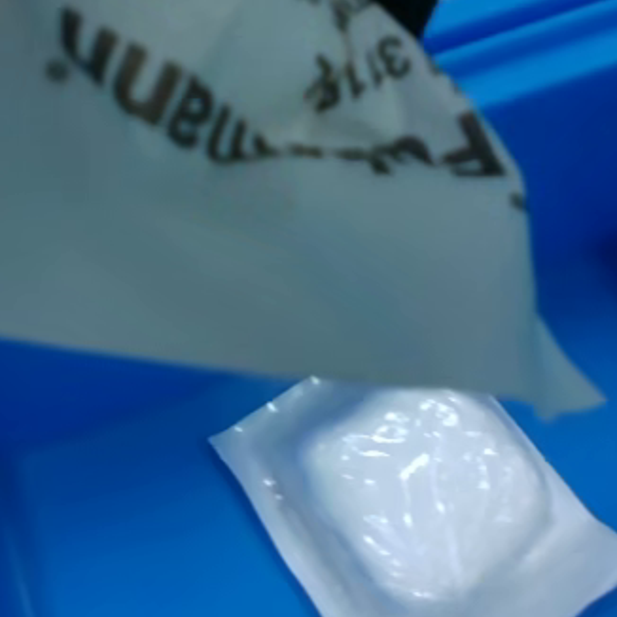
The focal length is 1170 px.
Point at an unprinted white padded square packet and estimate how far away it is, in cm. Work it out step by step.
Pixel: (428, 502)
Endpoints: (301, 586), (530, 441)
Span in the image = √((530 − 301)² + (586 − 441)²) = 271 px
Actual span ≈ 6.6 cm
Distance from the camera = focal length × actual span ÷ span in the image = 1170 × 6.6 ÷ 271 = 28.5 cm
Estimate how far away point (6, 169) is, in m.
0.085
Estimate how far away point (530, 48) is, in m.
0.229
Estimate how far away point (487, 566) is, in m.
0.275
